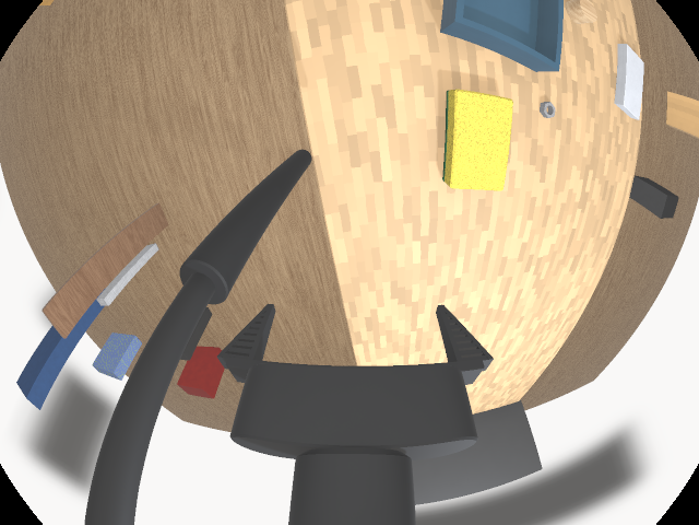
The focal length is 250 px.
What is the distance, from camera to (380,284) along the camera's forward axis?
0.362 m

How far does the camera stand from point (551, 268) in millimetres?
342

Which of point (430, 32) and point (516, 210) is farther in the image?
point (516, 210)

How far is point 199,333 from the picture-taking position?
4.909 feet

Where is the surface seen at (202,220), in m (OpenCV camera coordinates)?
(-0.840, -0.240, 1.253)

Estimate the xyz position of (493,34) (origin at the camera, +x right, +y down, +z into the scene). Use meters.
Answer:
(0.134, -0.212, 0.136)

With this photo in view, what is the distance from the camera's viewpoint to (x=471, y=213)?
294mm

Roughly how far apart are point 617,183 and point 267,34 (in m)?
1.278

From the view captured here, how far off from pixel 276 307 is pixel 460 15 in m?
1.695

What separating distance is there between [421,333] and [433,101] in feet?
1.198

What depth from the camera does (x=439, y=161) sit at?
0.846 feet

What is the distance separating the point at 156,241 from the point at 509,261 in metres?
1.834

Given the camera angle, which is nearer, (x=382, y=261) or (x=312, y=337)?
(x=382, y=261)

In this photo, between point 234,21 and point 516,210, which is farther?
point 234,21

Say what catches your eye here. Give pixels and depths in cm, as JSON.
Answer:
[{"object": "sponge", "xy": [476, 140], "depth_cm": 21.5}, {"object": "nut", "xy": [544, 111], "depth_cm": 19.7}]

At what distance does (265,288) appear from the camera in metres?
1.530

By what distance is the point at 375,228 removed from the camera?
1.016 ft

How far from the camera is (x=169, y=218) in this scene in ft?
4.058
